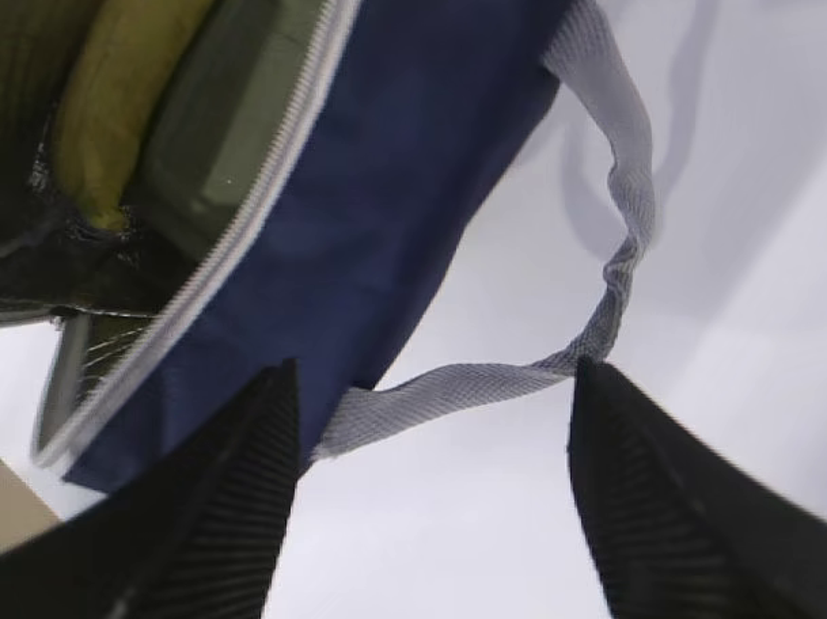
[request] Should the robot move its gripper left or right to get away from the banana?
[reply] Right.
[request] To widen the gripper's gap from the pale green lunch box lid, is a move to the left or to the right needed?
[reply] Right.
